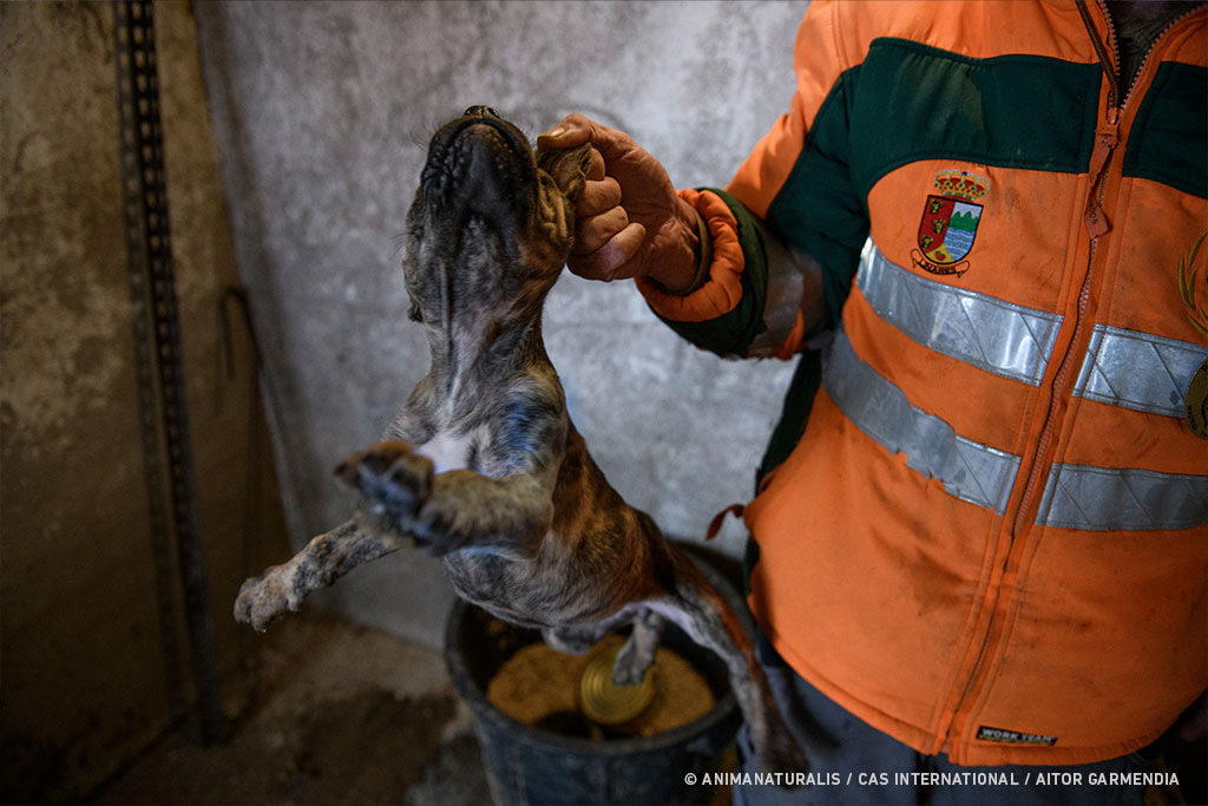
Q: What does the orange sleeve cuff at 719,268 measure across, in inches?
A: 4.4 inches
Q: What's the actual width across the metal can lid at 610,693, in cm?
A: 11.0 centimeters
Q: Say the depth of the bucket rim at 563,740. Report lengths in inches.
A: 41.6 inches
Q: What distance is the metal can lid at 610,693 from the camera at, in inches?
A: 46.9 inches
